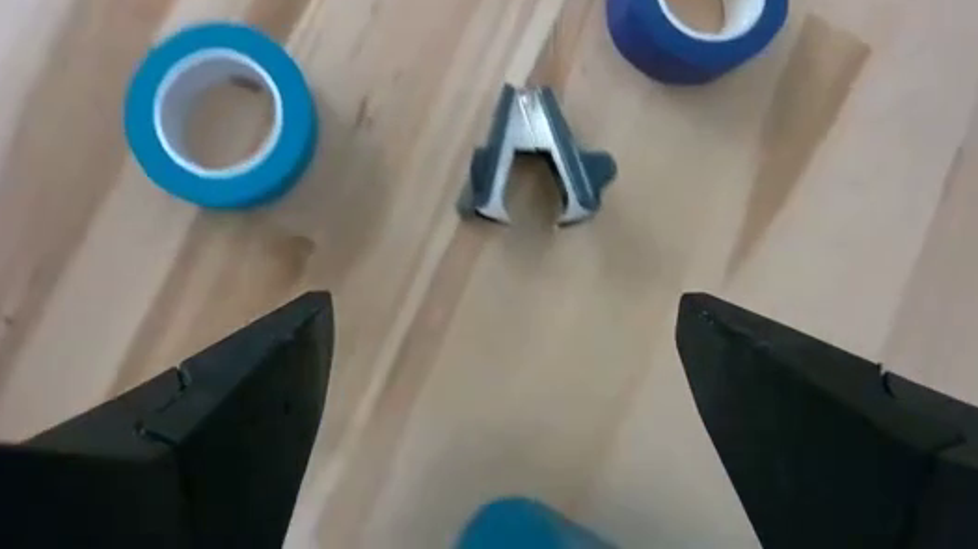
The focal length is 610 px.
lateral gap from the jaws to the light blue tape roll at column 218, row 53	Left: 8.8 centimeters.
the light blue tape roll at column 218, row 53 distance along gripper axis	11.2 centimeters.
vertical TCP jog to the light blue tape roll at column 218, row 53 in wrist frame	Up: 3.9 centimeters.
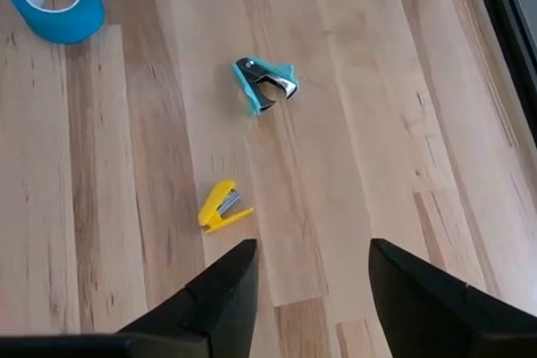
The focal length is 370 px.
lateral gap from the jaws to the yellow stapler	Left: 5.5 centimeters.
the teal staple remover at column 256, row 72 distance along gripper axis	22.3 centimeters.
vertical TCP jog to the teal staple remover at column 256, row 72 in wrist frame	Up: 4.1 centimeters.
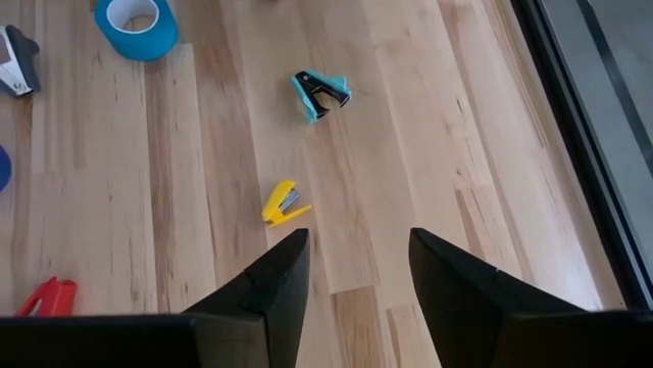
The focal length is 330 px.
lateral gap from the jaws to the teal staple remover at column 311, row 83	Left: 3.1 centimeters.
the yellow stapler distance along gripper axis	15.6 centimeters.
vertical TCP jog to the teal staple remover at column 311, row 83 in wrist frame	Up: 3.6 centimeters.
